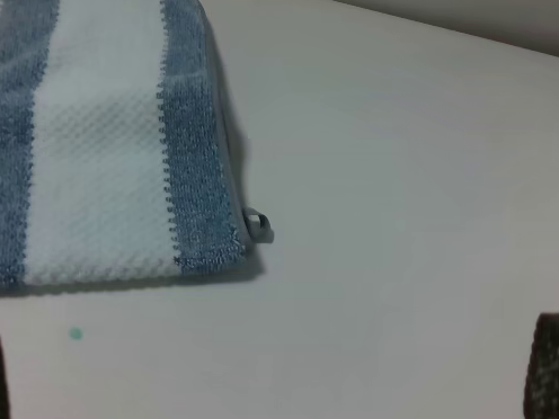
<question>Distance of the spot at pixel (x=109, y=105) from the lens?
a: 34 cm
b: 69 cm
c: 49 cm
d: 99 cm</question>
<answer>c</answer>
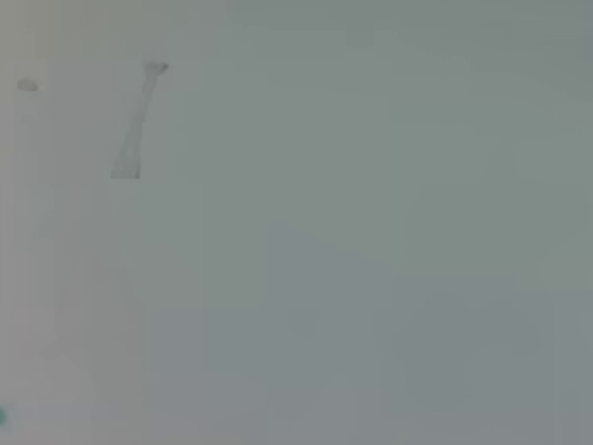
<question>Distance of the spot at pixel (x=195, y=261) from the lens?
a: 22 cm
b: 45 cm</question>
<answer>b</answer>
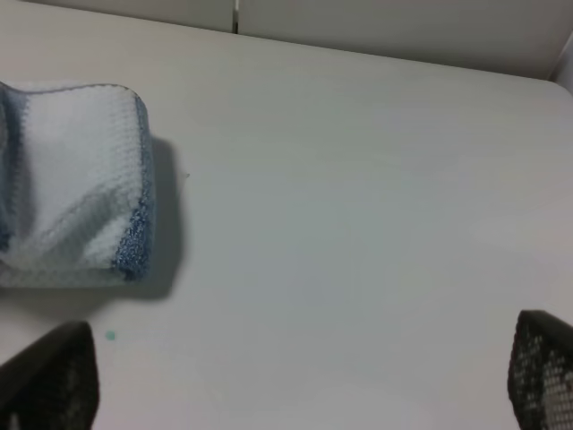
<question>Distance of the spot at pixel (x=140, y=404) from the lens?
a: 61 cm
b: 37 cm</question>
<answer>b</answer>
